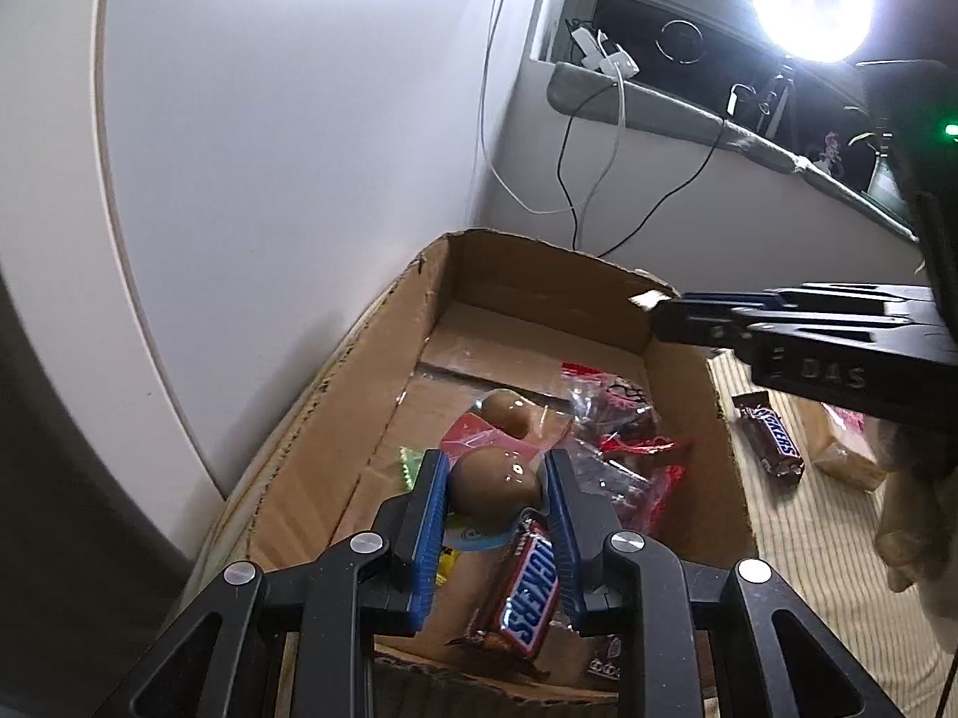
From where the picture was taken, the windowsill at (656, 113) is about 53cm away.
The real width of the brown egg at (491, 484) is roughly 2cm.
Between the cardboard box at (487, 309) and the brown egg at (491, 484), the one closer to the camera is the brown egg.
